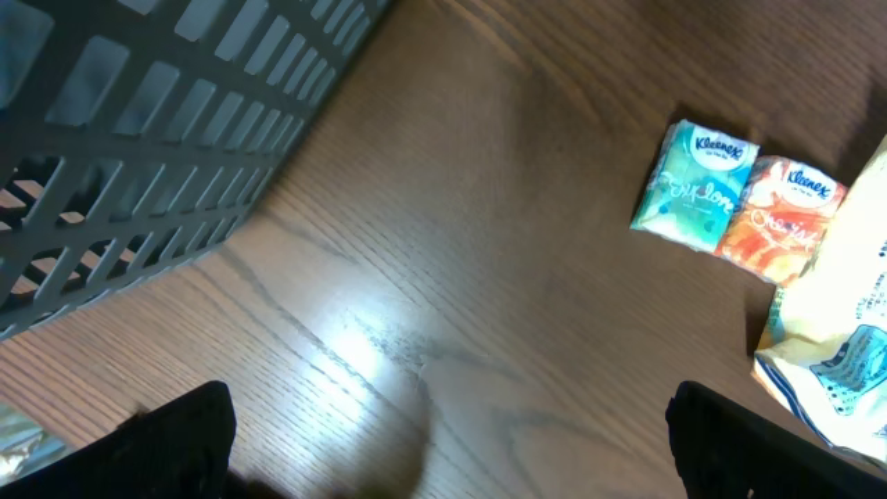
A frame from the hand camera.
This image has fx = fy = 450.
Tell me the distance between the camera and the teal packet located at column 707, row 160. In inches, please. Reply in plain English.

Maybe 11.1 in.

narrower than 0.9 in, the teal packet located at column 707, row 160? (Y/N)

N

